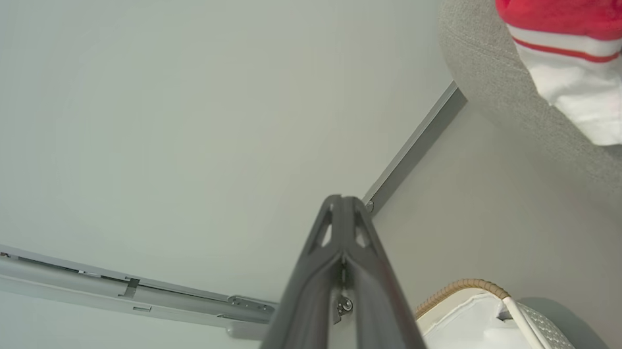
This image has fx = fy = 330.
> depth from camera for the spot at x=163, y=57
(in millimeters) Answer in a sentence.
The camera is separated from the spot at x=163, y=57 by 571 millimeters.
> Could you figure out which of the spot at x=195, y=26 and the spot at x=141, y=311 is farther away? Answer in a sentence.
Looking at the spot at x=195, y=26 and the spot at x=141, y=311, the one further back is the spot at x=141, y=311.
> Work out how far the spot at x=396, y=143 is from the camera's viewpoint. (in millimeters) Answer in a sentence.
The camera is separated from the spot at x=396, y=143 by 722 millimeters.
